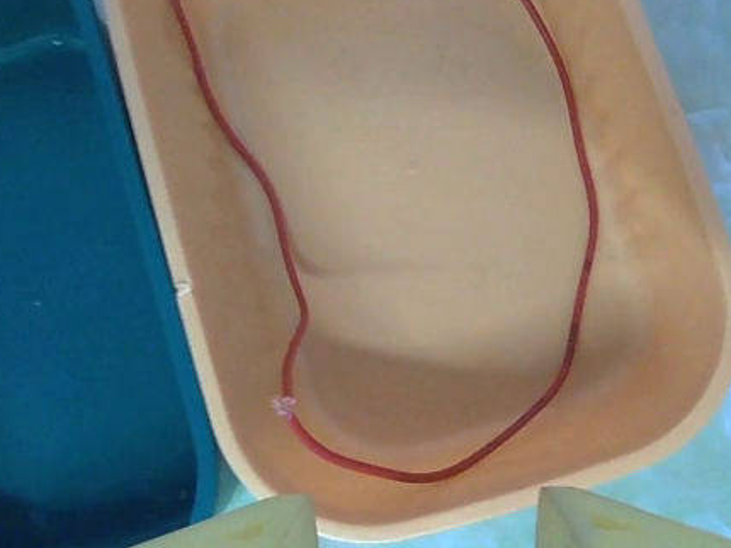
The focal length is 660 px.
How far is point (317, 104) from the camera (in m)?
0.273
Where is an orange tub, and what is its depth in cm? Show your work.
Pixel: (682, 194)
Edges: (162, 229), (671, 93)
Size in the image = √((671 − 162)² + (229 − 93)²) = 527 px
Actual size ≈ 16.3 cm
Distance from the camera = focal length × actual size / size in the image = 660 × 16.3 / 527 = 20.4 cm
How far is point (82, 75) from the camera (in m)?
0.280
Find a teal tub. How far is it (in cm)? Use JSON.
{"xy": [4, 194], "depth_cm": 28.0}
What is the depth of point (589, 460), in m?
0.196
